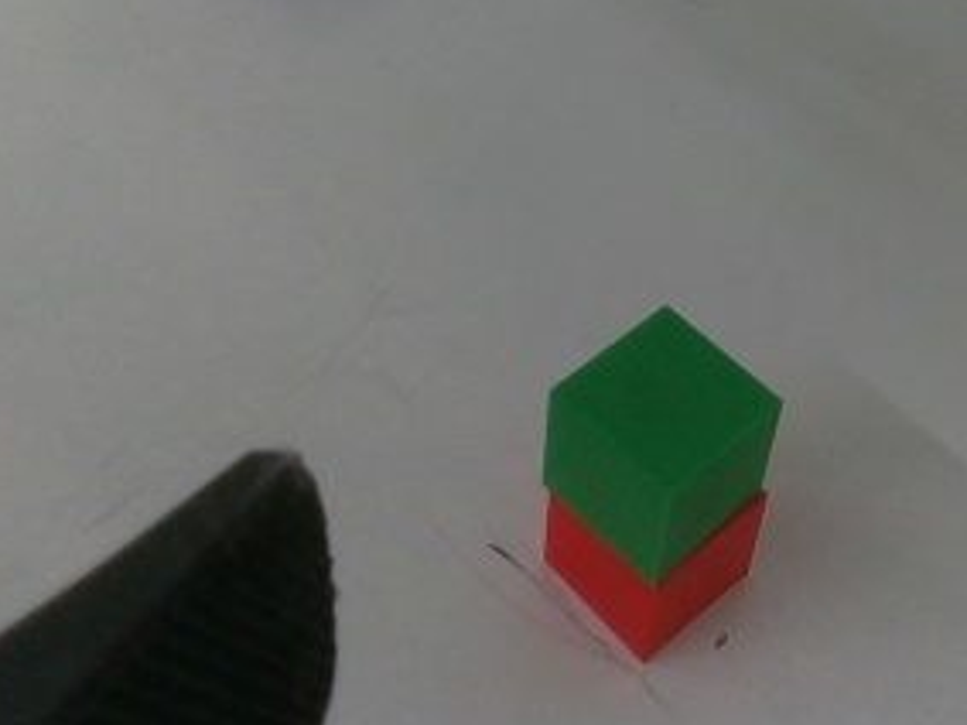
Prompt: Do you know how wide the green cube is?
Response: Roughly 6.7 cm.

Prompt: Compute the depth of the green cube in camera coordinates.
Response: Roughly 43.9 cm.

